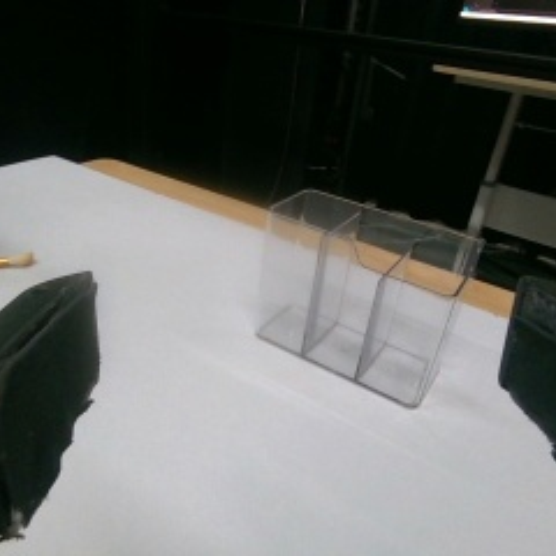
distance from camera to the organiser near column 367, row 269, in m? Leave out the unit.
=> 0.304
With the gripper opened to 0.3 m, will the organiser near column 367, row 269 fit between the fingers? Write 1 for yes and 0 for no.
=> 1
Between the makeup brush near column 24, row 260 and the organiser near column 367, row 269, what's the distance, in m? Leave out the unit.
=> 0.296
